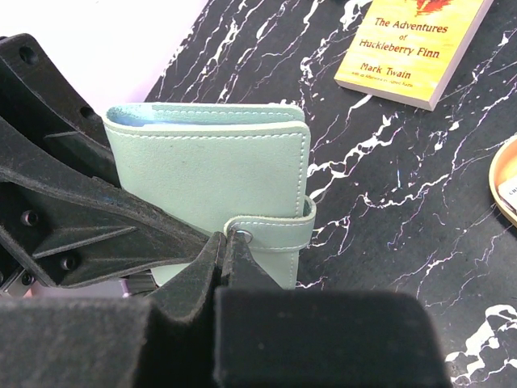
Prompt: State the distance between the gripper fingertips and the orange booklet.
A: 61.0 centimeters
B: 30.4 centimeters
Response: B: 30.4 centimeters

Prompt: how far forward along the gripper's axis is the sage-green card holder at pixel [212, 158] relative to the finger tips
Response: 0.9 centimeters

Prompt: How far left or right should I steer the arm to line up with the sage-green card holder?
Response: 0.4 centimeters left

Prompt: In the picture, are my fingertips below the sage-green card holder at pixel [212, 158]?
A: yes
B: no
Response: A: yes

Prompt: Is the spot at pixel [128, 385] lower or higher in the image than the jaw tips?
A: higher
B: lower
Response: B: lower

